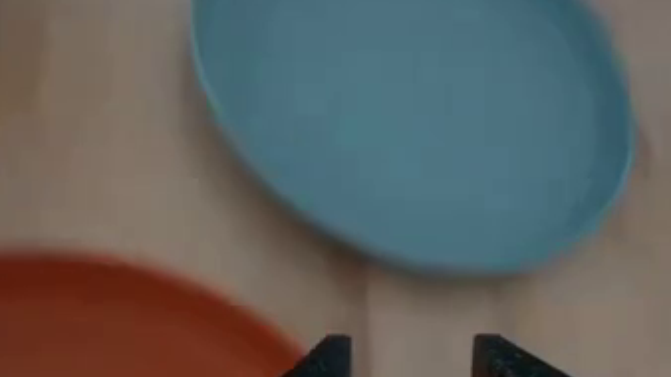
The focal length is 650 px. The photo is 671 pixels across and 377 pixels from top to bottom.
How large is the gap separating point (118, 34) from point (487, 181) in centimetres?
15.2

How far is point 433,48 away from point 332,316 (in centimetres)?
13.5

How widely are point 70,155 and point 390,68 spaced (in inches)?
5.15

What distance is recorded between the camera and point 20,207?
0.668 ft

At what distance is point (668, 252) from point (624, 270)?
0.029m

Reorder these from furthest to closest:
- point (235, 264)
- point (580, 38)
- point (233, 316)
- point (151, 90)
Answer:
point (580, 38), point (151, 90), point (235, 264), point (233, 316)

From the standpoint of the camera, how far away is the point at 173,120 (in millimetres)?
234

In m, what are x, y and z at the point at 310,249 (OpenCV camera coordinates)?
(-0.008, 0.022, 0.225)

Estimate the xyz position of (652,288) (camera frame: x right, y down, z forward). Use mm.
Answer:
(134, 42, 262)

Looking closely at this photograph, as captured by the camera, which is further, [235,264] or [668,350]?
[668,350]

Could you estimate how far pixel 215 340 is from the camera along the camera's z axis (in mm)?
189

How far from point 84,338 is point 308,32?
0.151m

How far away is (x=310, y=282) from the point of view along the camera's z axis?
0.718ft

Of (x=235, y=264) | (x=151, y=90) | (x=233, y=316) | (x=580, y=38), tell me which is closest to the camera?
(x=233, y=316)

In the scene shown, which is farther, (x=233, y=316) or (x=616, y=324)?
(x=616, y=324)

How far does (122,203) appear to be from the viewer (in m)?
0.213

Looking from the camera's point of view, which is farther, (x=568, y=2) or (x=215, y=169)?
(x=568, y=2)

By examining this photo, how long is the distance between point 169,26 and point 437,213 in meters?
0.124

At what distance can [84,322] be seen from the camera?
0.597ft

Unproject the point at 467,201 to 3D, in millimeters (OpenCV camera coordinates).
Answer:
(52, 5, 253)

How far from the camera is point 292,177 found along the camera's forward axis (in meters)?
0.233

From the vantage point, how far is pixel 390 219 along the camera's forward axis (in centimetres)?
23.7

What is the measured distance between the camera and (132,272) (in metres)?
0.176
